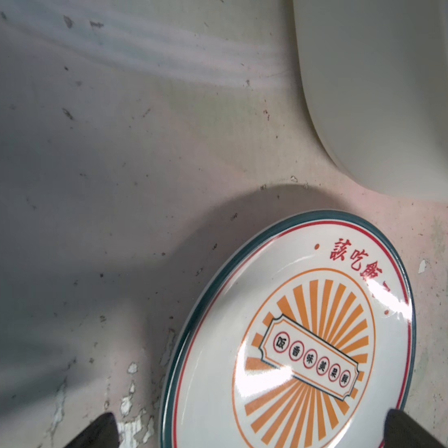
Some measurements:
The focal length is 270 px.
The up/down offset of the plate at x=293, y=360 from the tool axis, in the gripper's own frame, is 3.1 cm down.
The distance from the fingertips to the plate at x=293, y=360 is 6.7 cm.
